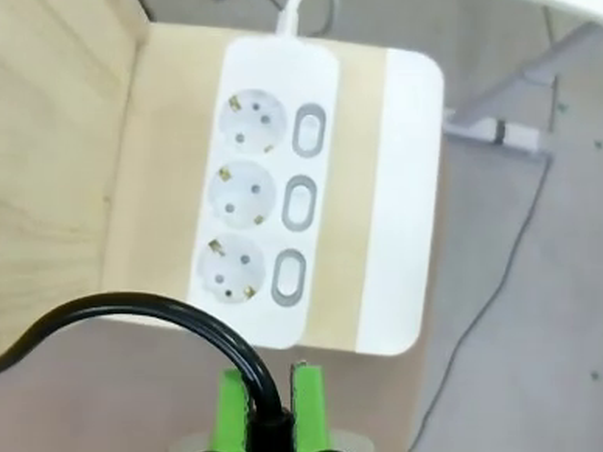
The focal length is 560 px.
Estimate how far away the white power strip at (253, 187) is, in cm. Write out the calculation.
Physical size ≈ 6.6 cm
Edge pixels: (207, 181), (324, 198)
Size in the image = √((324 - 207)² + (198 - 181)²) = 118 px
Depth = focal length × physical size / size in the image = 560 × 6.6 / 118 = 31.3 cm
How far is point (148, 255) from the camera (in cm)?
35.7
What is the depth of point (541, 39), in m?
1.261
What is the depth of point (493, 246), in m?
1.275
